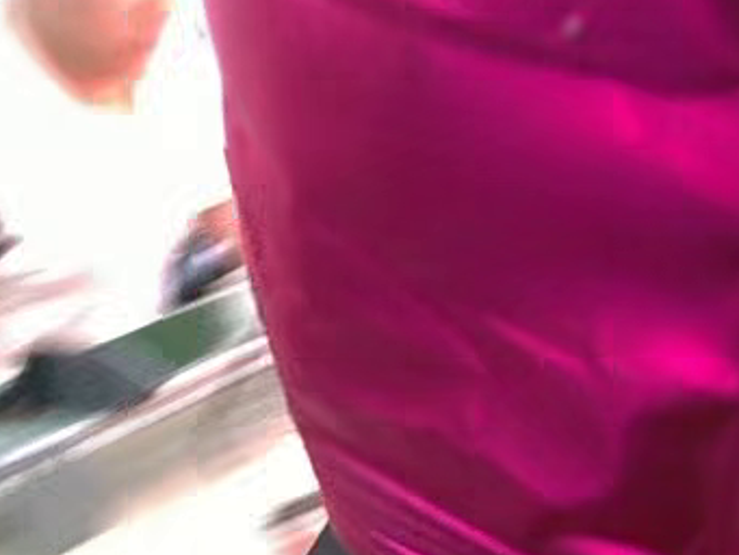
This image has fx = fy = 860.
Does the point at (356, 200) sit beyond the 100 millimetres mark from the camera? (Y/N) N.
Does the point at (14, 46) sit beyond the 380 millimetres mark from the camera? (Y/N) Y.
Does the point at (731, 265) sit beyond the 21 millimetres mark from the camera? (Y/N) Y.
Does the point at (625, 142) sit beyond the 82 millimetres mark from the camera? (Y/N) N.
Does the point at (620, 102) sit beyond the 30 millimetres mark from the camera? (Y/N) Y.
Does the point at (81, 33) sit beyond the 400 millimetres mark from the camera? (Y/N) Y.
